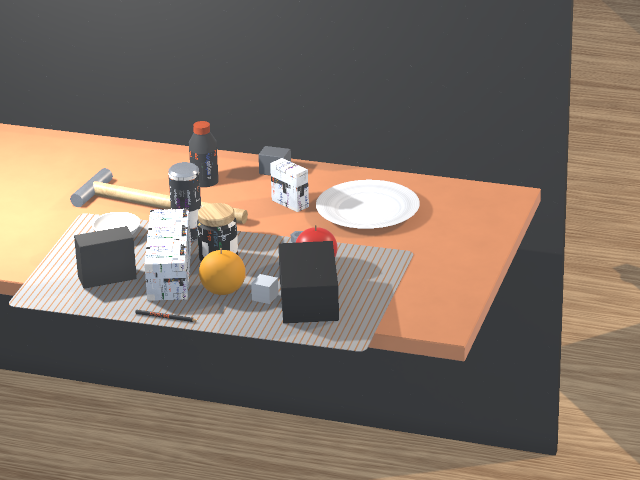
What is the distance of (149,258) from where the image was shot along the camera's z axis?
11.284 ft

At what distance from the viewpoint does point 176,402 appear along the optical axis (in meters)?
4.47

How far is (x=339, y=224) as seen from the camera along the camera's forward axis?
3643mm

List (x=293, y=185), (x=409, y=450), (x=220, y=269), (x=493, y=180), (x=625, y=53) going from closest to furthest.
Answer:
(x=220, y=269) < (x=293, y=185) < (x=493, y=180) < (x=409, y=450) < (x=625, y=53)

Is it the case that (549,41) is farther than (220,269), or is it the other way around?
(549,41)

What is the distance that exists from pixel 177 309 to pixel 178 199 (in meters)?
0.24

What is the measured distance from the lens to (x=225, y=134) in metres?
4.14

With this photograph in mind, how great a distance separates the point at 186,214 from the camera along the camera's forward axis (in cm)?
357.0

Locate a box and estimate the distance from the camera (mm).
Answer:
[308,282], 3364 mm

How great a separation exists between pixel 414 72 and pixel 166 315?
81.9 cm

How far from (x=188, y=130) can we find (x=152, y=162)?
0.27m

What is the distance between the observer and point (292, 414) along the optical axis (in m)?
4.42

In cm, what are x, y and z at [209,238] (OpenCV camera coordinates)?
(-18.7, -0.3, 351.8)

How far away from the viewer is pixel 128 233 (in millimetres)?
3494

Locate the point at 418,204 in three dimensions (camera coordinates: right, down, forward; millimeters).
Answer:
(175, -63, 3700)

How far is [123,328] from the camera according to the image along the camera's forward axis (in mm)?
4447

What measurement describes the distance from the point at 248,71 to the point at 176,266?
73.5cm

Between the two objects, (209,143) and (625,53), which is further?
(625,53)
